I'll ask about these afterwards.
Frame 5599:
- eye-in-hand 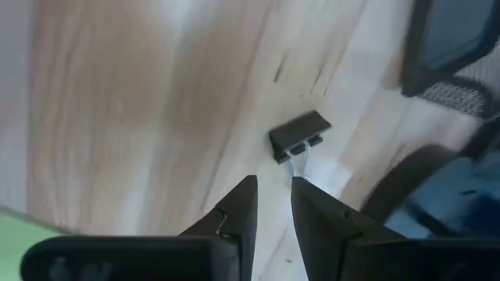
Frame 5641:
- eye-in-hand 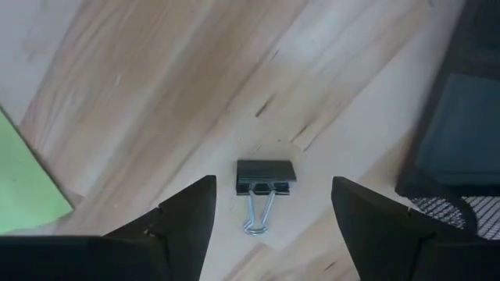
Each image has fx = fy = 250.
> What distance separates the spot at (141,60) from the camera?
~120 mm
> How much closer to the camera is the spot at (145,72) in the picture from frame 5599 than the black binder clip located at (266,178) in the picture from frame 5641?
46 mm
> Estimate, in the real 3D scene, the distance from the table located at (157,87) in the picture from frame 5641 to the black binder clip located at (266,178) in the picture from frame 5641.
~75 mm
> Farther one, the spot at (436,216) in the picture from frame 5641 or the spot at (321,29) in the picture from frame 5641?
the spot at (436,216) in the picture from frame 5641
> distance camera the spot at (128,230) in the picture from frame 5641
~61 mm
